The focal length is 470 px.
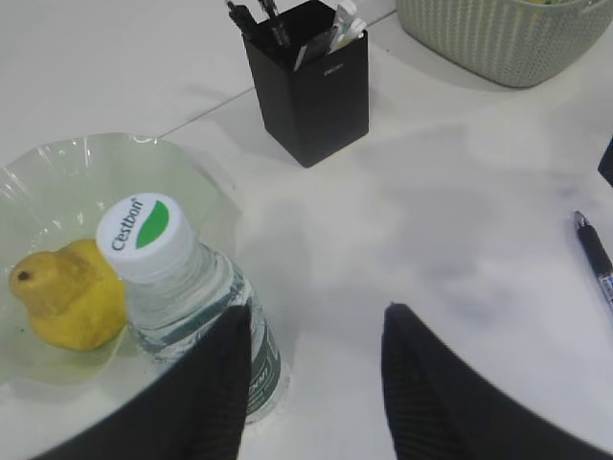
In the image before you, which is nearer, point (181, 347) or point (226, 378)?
point (226, 378)

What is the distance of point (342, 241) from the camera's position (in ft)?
1.23

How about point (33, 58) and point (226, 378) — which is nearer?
point (226, 378)

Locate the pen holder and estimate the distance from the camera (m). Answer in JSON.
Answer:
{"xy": [311, 91], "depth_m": 0.367}

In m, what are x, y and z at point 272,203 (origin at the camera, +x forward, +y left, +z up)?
(0.407, 0.030, 0.009)

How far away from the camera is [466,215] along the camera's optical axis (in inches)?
14.78

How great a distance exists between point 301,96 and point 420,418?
30.7 centimetres

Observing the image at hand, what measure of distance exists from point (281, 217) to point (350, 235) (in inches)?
2.42

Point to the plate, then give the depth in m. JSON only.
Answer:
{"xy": [57, 183], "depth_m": 0.402}

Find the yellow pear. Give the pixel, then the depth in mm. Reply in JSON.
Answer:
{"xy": [67, 292], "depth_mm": 294}

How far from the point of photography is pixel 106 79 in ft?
1.81

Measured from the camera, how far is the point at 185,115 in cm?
49.5

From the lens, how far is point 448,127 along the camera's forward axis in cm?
43.8

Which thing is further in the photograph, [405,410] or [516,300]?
[516,300]

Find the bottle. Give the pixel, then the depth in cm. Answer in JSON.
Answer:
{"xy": [187, 298], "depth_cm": 19.3}

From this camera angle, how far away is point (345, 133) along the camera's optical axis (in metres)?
0.42

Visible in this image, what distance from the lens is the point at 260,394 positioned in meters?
0.26

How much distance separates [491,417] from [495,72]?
44.2 centimetres

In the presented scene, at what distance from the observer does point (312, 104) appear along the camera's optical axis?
377 mm

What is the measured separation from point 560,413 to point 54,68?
620 mm

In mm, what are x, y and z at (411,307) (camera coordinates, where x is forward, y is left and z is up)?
(333, -73, -65)
